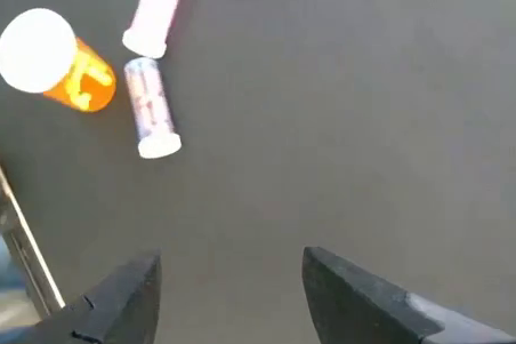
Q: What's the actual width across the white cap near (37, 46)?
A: 4.8 centimetres.
